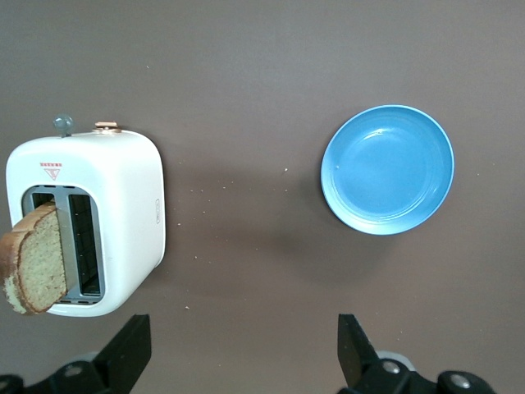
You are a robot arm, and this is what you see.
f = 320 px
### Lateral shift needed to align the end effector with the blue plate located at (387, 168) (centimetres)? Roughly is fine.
20 cm to the right

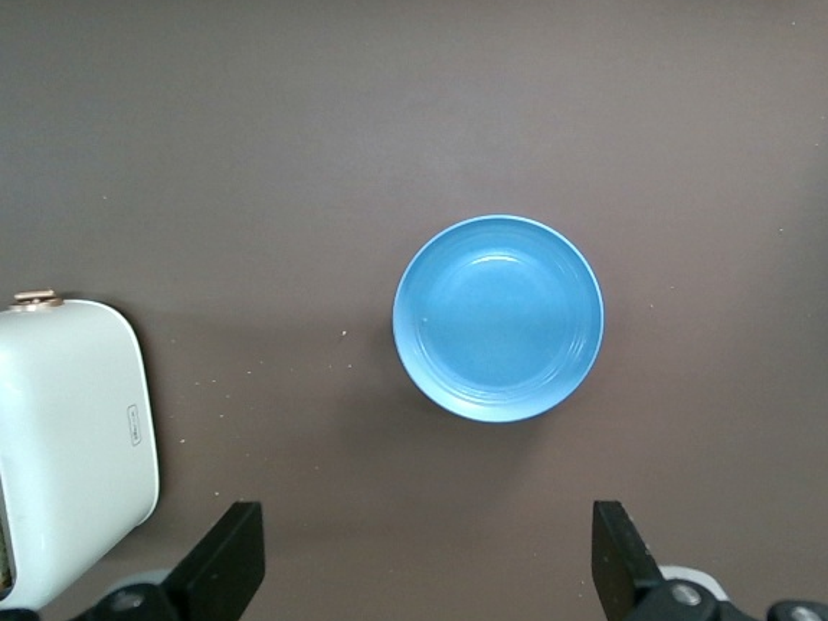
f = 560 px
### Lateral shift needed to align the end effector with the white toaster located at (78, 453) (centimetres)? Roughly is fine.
30 cm to the left

